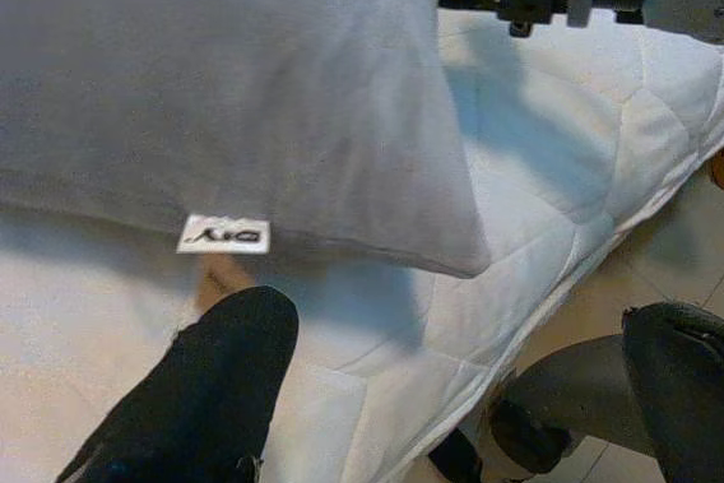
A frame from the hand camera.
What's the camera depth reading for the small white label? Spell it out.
sixteen centimetres
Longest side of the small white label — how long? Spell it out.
three centimetres
